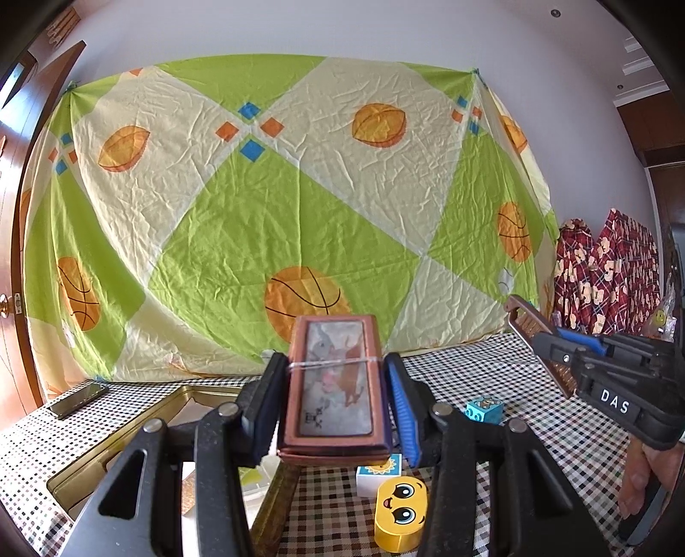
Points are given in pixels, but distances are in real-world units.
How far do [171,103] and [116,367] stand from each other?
0.571 m

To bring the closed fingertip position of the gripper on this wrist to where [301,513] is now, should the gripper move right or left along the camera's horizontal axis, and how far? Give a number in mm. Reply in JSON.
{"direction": "left", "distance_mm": 28}

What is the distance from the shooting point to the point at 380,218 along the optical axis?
48.0cm

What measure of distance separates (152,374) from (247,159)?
0.463 metres

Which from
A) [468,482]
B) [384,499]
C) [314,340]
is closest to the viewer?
[468,482]

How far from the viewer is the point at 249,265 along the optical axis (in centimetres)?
43.4

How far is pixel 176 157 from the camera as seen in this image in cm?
38.7

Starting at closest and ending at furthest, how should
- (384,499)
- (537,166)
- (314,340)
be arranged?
(314,340) < (384,499) < (537,166)

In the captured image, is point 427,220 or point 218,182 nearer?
point 218,182

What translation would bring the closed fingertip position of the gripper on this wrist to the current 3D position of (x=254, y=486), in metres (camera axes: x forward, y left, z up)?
(0.036, 0.066, -0.126)

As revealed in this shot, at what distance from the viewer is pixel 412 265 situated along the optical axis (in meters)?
0.497

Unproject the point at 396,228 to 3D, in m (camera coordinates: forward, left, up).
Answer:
(0.487, -0.119, 0.125)

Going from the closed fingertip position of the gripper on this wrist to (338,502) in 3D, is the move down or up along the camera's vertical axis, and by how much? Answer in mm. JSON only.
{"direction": "down", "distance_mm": 148}

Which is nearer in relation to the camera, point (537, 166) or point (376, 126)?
point (376, 126)

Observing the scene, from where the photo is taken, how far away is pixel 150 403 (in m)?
0.347

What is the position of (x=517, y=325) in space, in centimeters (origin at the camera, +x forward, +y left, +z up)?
(17.3, -14.8, -2.7)

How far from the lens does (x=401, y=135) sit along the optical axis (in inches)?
19.03

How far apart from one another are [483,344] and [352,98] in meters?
0.619

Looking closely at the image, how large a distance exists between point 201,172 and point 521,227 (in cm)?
75.4

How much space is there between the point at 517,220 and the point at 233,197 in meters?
0.672

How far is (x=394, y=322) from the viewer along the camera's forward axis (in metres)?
0.496

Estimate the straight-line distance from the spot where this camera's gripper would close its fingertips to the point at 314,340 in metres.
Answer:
0.021

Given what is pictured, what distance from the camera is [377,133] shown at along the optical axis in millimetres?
472

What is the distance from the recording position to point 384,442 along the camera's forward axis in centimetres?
8.1

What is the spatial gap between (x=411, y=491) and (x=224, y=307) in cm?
39.9

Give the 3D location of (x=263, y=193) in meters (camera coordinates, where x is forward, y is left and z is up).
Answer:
(0.431, 0.128, 0.177)

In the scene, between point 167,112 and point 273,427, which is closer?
point 273,427
